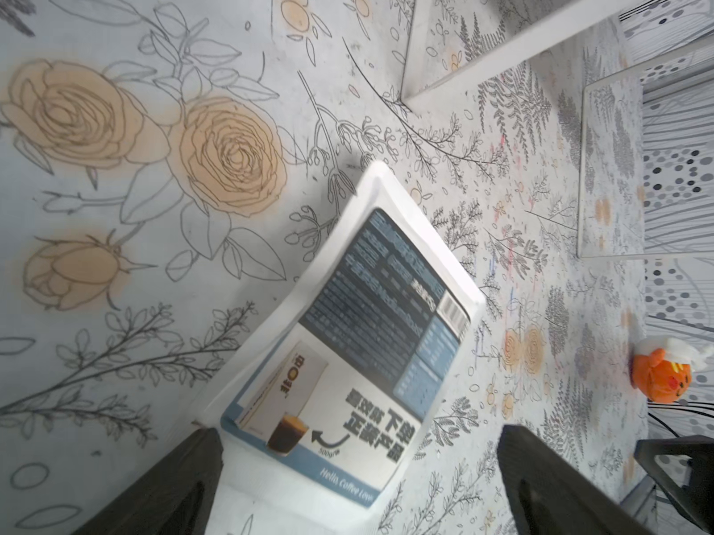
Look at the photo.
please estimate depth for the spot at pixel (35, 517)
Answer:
74 mm
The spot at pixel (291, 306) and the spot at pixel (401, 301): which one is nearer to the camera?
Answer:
The spot at pixel (291, 306)
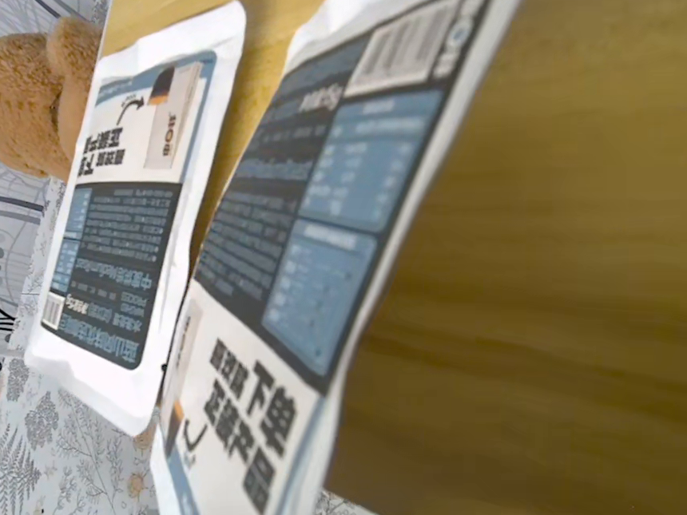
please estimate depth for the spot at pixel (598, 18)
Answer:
113 mm
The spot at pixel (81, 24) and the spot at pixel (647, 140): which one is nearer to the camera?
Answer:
The spot at pixel (647, 140)
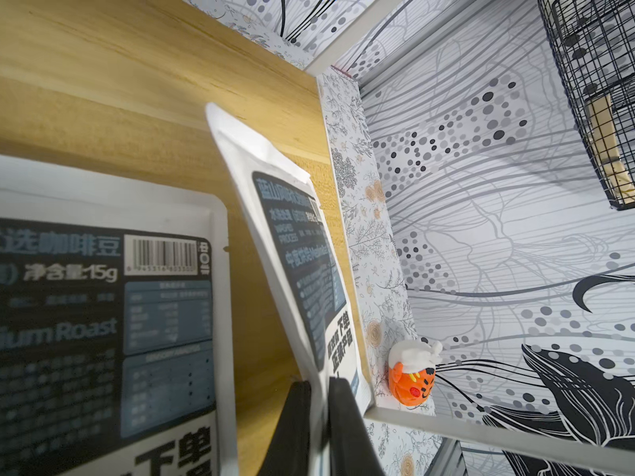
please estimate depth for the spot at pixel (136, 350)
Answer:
74 mm
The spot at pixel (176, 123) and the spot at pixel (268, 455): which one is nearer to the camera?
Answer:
The spot at pixel (268, 455)
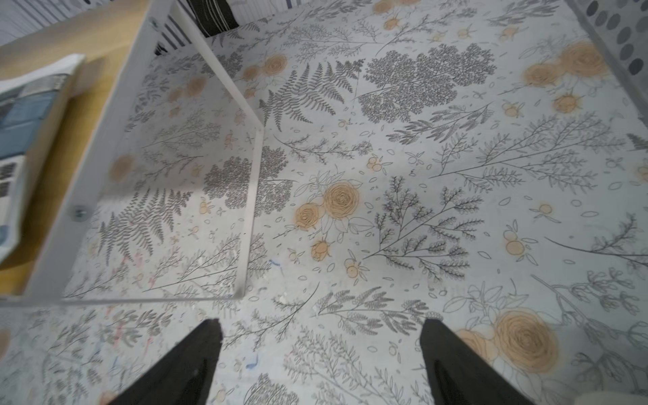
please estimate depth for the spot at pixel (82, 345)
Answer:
271 mm
